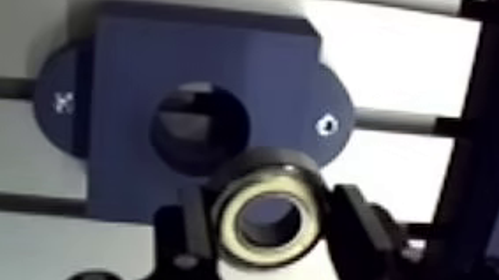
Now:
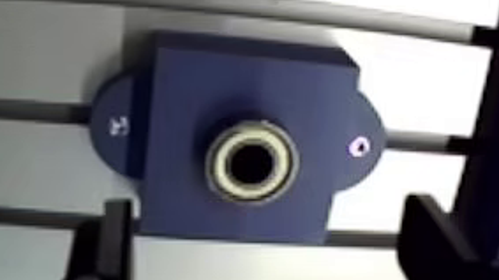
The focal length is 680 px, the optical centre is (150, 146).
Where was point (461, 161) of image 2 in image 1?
[448, 144]
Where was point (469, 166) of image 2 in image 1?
[457, 150]
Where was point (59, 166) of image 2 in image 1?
[13, 145]
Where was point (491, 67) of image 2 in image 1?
[480, 42]
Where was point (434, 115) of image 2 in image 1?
[418, 93]
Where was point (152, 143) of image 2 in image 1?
[96, 120]
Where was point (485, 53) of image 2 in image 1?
[474, 27]
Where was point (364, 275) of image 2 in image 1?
hidden
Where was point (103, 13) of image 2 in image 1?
out of view
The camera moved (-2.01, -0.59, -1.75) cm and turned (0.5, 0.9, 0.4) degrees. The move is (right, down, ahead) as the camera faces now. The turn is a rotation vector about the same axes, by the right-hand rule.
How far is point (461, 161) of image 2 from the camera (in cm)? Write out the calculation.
In image 1: (448, 144)
Lens distortion: too large to triangulate
Depth: about 27.8 cm
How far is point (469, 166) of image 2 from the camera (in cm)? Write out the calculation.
In image 1: (457, 150)
Lens distortion: too large to triangulate
Depth: about 28.0 cm
